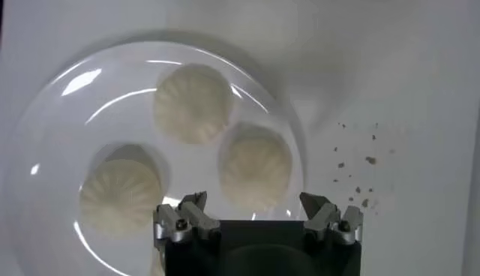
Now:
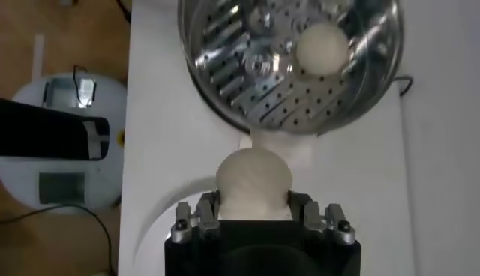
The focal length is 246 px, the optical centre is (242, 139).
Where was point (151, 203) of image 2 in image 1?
[48, 63]
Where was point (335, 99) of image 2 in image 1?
out of view
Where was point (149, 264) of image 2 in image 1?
[36, 164]
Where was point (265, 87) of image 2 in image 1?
out of view
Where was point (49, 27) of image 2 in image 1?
out of view
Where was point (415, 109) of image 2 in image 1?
out of view
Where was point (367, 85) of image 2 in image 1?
out of view
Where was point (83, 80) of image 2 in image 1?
out of view
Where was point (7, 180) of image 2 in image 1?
out of view
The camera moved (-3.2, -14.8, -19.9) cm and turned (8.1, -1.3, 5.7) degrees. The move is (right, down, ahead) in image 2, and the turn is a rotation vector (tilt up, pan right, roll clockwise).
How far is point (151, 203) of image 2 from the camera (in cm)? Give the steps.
In image 1: (48, 63)
Lens distortion: small
With the camera's turn undone = (48, 63) rotated by (-8.1, 1.3, -5.7) degrees = (57, 119)
Disparity in x = 57 - 151 = -94 px
Pixels from centre = 57 - 242 = -185 px
Depth = (focal length * move right - pixels from centre * move ahead) / disparity = (246 * (-3.2) - (-185) * (-19.9)) / (-94) = (-787.2 - 3681.5) / (-94) = -4468.7 / (-94) = 47.5 cm
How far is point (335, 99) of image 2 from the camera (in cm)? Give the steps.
In image 1: out of view, so can't triangulate
Depth by eye: about 37.8 cm
